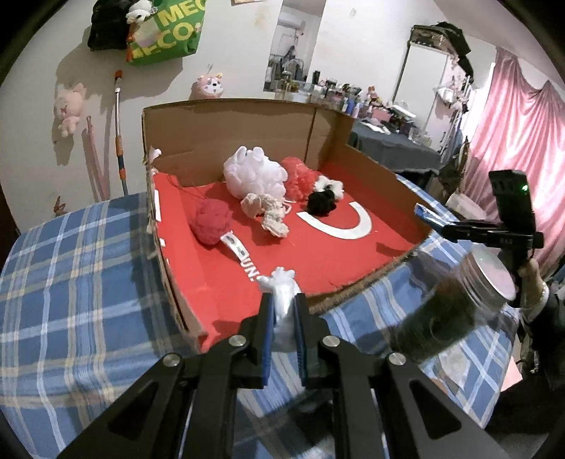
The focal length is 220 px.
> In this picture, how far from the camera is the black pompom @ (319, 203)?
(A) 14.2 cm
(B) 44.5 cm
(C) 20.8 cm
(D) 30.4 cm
D
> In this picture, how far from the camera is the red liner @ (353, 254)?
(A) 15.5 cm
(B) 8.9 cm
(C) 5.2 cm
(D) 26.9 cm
D
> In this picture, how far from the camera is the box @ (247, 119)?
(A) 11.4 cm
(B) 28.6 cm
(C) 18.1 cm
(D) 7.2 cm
B
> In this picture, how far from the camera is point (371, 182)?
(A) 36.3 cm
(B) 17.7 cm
A
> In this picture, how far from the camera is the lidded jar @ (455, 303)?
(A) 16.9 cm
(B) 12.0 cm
B
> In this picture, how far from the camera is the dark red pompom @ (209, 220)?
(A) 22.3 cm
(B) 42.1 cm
A
